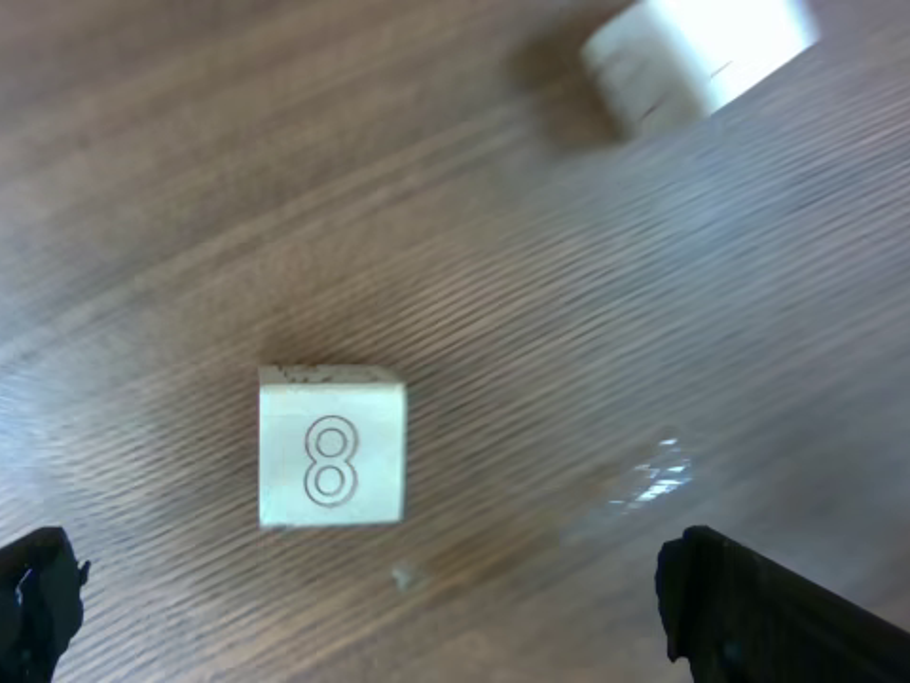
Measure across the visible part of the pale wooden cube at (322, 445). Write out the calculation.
Physical size: about 3.0 cm
Edges: (260, 445), (404, 445)
Size in the image = 404 - 260 = 144 px
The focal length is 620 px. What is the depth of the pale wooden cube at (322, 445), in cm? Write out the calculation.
Depth = focal length * physical size / size in the image = 620 * 3.0 / 144 = 12.9 cm
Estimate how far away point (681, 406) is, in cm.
18.0
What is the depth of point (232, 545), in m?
0.158
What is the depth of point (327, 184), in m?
0.155
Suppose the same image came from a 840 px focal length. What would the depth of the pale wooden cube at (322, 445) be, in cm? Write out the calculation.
Depth = focal length * physical size / size in the image = 840 * 3.0 / 144 = 17.5 cm
